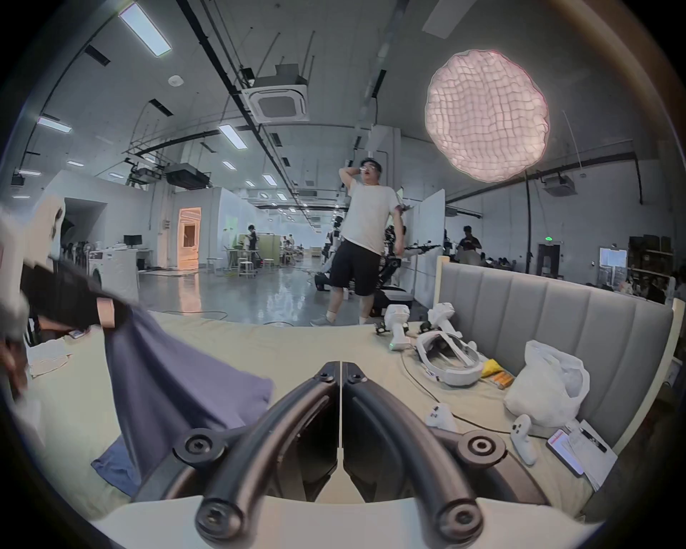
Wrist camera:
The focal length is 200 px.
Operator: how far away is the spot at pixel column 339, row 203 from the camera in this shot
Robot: 766.9 cm
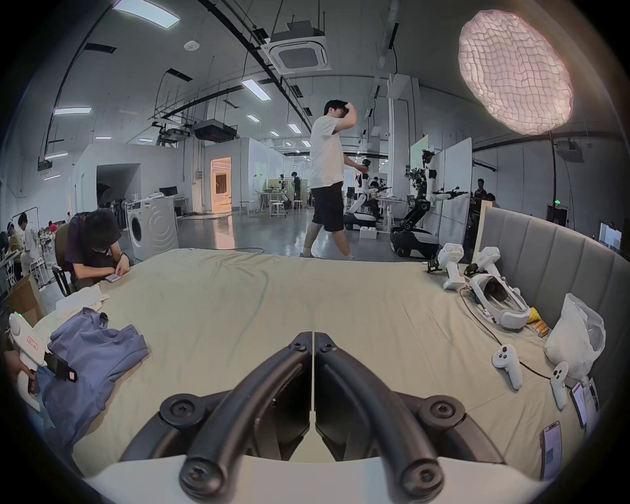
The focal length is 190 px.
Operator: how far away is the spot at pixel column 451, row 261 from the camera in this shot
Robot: 66.0 cm
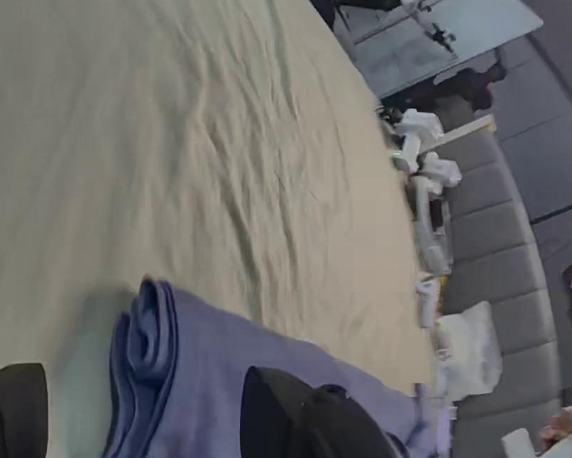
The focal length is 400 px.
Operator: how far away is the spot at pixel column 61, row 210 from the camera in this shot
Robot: 15.2 cm
